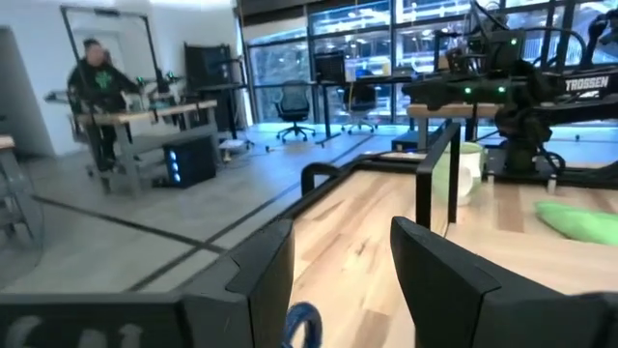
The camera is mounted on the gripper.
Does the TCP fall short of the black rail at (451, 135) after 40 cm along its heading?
no
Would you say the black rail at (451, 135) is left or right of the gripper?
right
